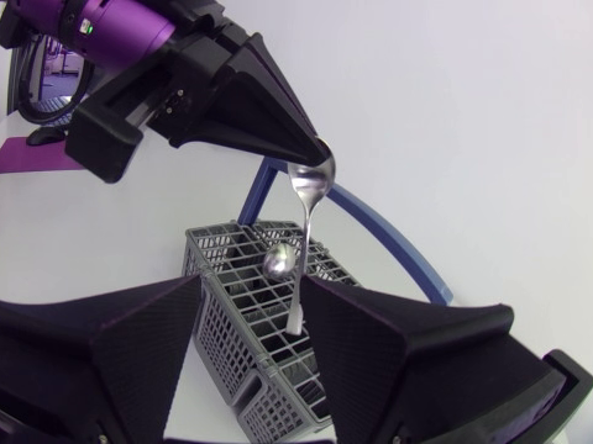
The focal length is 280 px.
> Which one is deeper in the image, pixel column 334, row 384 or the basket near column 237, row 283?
The basket near column 237, row 283.
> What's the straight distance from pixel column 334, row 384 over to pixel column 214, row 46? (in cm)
Roughly 13.8 centimeters.
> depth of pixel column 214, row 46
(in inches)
Roughly 3.8 inches.
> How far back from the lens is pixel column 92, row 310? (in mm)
Roughly 55 millimeters.
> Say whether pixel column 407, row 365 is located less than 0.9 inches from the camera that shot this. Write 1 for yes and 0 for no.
0
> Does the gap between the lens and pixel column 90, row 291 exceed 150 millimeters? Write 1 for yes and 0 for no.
1
